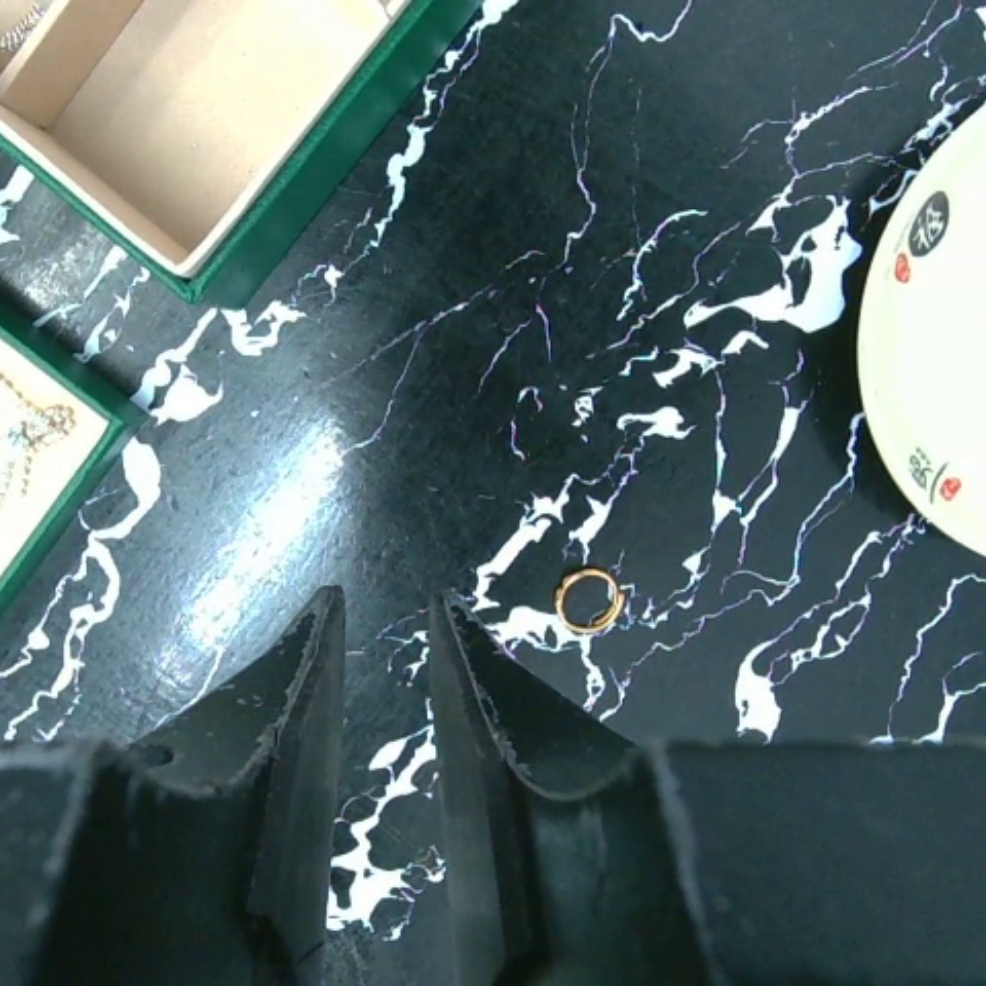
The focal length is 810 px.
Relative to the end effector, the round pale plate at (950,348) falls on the right.
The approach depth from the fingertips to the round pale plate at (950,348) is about 11.1 centimetres.
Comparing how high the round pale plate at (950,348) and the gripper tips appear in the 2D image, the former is higher.
